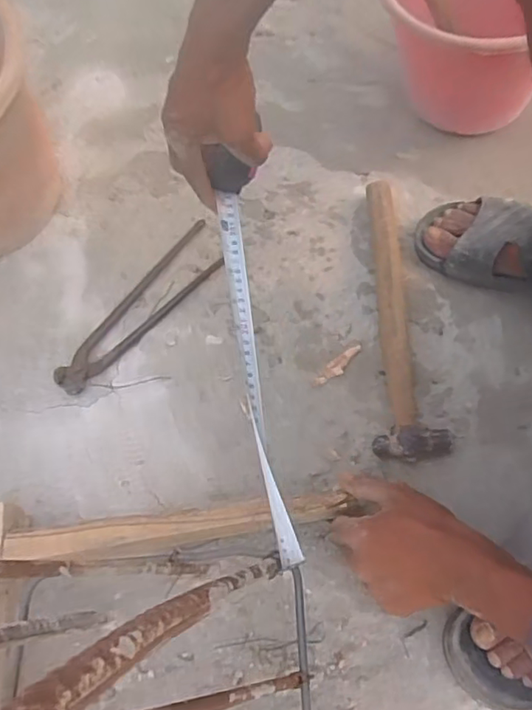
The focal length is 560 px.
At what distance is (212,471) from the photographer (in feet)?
1.850

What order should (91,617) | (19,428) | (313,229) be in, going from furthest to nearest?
(313,229), (19,428), (91,617)

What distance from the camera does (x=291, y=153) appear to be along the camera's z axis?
2.391ft

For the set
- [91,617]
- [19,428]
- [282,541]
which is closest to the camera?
[282,541]

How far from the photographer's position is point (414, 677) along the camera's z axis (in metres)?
0.474

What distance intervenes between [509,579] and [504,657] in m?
0.126

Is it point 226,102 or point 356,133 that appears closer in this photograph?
point 226,102

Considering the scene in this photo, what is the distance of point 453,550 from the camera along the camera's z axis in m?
0.405

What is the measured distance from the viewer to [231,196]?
0.541m

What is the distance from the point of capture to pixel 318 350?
0.621 metres

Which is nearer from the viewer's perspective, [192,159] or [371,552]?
[371,552]

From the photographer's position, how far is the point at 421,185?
0.686 meters

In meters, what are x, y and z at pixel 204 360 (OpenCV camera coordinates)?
(-0.064, 0.007, 0.626)

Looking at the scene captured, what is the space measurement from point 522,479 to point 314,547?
0.219m

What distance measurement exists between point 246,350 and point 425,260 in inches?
11.25

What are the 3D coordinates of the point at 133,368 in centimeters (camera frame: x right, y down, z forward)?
(-13.5, 1.5, 61.6)

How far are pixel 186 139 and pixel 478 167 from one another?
403 mm

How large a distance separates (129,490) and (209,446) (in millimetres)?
85

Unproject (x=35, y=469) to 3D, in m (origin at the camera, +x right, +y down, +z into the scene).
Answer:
(-0.223, 0.113, 0.589)

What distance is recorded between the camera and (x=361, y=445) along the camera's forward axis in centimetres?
56.9

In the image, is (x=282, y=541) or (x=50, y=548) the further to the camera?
(x=50, y=548)

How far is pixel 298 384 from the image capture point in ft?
1.990

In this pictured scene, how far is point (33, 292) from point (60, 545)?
11.77 inches
